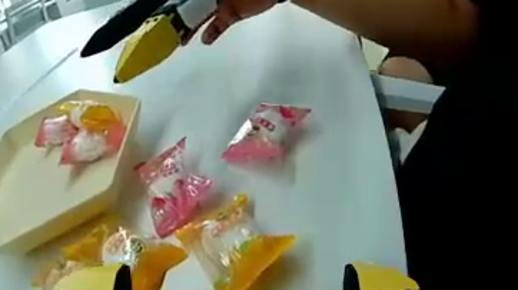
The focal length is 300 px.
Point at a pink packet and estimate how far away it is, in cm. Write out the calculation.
Position in the image: (261, 140)
Edge pixels: (247, 120), (287, 148)
Size in the image = sqrt((287 - 247)^2 + (148 - 120)^2) = 49 px
Actual size ≈ 3.8 cm
Depth = focal length * actual size / size in the image = 300 * 3.8 / 49 = 23.3 cm
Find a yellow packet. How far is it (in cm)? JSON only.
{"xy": [225, 240], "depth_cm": 15.6}
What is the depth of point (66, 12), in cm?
249.5
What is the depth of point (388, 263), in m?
0.143
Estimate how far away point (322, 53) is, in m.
0.355
